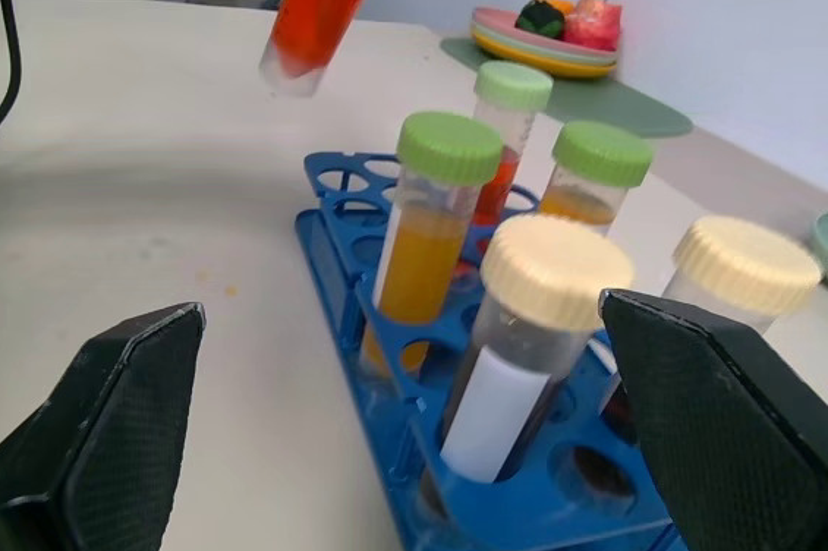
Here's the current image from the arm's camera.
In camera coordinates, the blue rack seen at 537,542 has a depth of 15.6 cm.
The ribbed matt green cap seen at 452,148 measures 3.2 cm across.
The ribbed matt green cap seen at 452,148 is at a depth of 17.9 cm.
